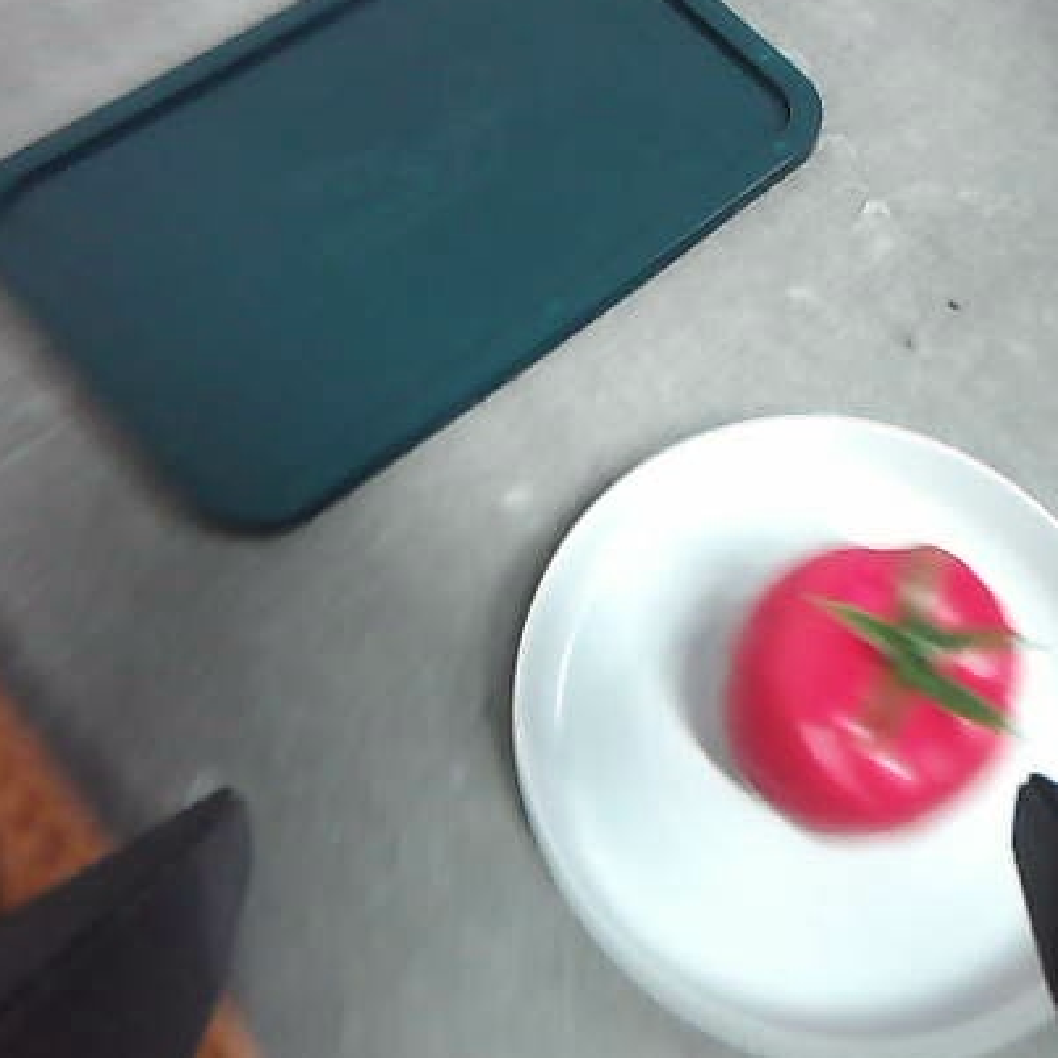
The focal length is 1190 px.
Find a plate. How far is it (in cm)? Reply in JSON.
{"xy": [875, 954], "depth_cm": 32.8}
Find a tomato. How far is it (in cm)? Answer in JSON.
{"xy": [875, 657], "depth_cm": 29.7}
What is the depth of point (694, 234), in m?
0.417
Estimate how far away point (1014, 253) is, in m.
0.436
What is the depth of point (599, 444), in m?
0.385
